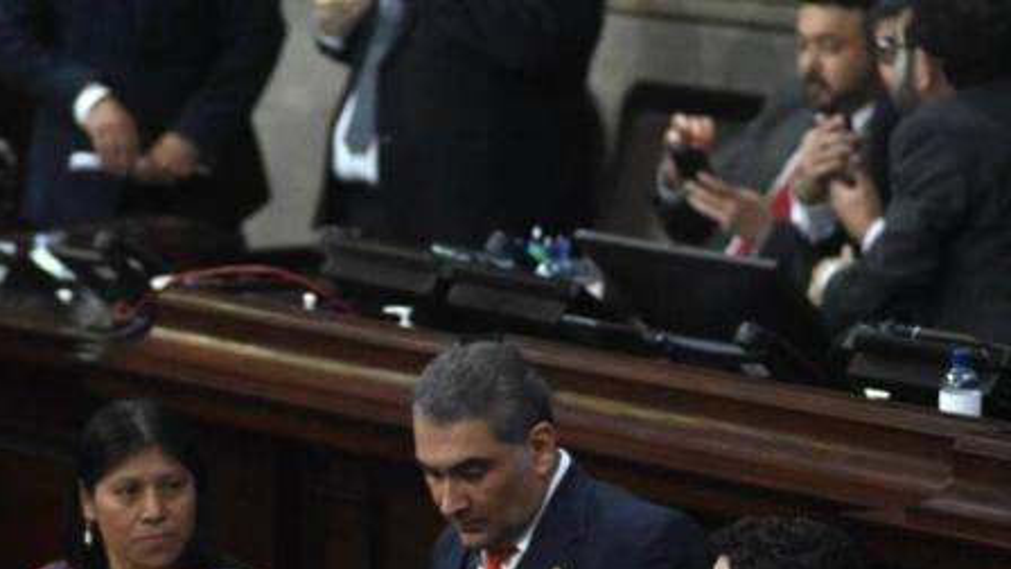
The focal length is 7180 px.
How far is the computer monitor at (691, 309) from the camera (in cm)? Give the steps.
Edge pixels: (576, 243), (830, 340)
Actual size ≈ 40.7 cm
Size in pixels = sqrt((830 - 576)^2 + (340 - 243)^2) = 272 px
Distance = focal length * actual size / size in pixels = 7180 * 40.7 / 272 = 1074.4 cm
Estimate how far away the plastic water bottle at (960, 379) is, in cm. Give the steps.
Edge pixels: (960, 347), (960, 417)
Actual size ≈ 9.3 cm
Size in pixels = 417 - 347 = 70 px
Distance = focal length * actual size / size in pixels = 7180 * 9.3 / 70 = 953.9 cm
